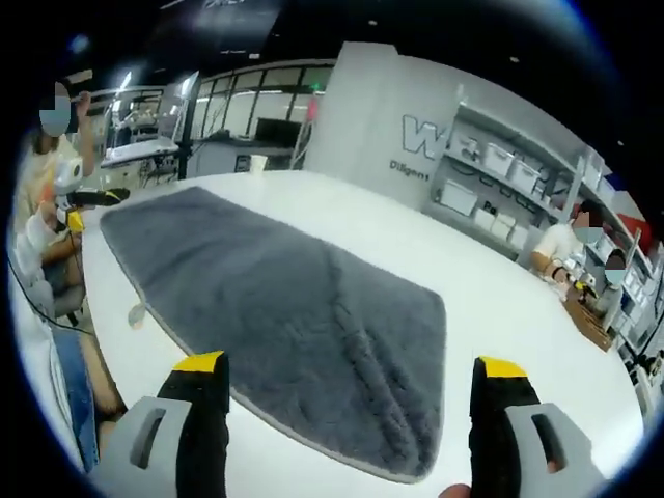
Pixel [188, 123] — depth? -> 53.4cm
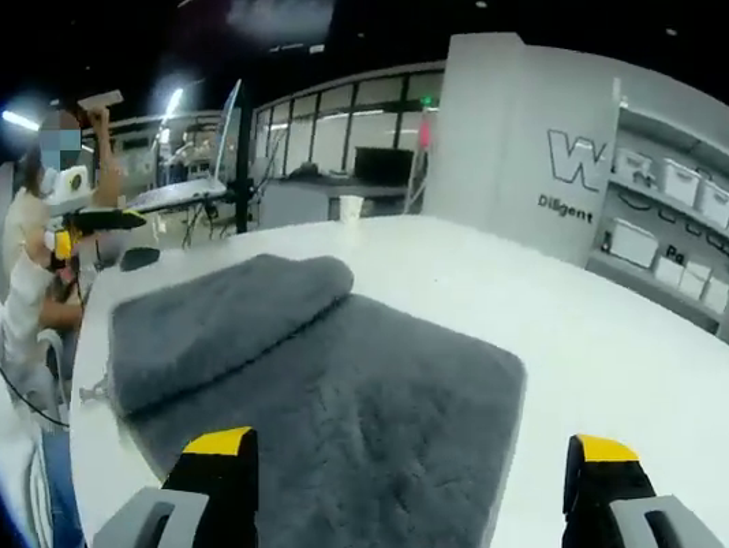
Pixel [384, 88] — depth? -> 361.2cm
